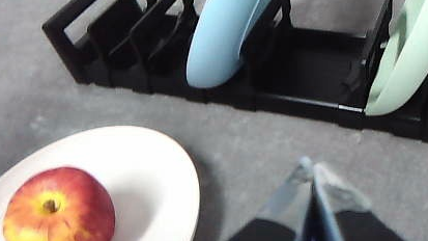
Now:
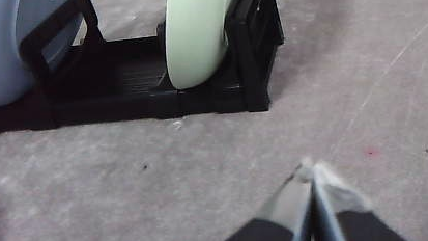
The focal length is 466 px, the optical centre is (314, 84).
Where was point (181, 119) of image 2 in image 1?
[360, 133]
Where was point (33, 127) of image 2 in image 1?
[235, 106]
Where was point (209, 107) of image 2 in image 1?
[388, 128]
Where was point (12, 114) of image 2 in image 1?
[221, 94]
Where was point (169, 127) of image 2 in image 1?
[350, 138]
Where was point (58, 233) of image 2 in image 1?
hidden
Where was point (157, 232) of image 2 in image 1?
out of view
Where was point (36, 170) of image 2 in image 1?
[242, 153]
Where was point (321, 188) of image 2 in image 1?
on the gripper
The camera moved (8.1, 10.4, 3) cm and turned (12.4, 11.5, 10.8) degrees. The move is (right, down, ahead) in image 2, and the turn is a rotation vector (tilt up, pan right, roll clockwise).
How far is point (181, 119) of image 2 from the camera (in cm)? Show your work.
Match in image 1: (360, 133)
Lens distortion: small
Corrected for the turn = (360, 133) rotated by (-12.4, -11.5, -10.8) degrees = (285, 237)
Parallax in y = 237 − 119 = 118 px
Pixels from centre = 237 − 84 = 153 px
Depth = (focal length × move down − pixels from centre × move ahead) ÷ parallax = (466 × 10.4 − 153 × 3) ÷ 118 = (4846.4 − 459) ÷ 118 = 4387.4 ÷ 118 = 37.2 cm
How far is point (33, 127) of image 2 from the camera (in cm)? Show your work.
Match in image 1: (235, 106)
Lens distortion: small
Corrected for the turn = (235, 106) rotated by (-12.4, -11.5, -10.8) degrees = (145, 239)
Parallax in x = 145 − 33 = 112 px
Pixels from centre = 145 − 314 = -169 px
Depth = (focal length × move right − pixels from centre × move ahead) ÷ parallax = (466 × 8.1 − (-169) × 3) ÷ 112 = (3774.6 − (-507)) ÷ 112 = 4281.6 ÷ 112 = 38.2 cm
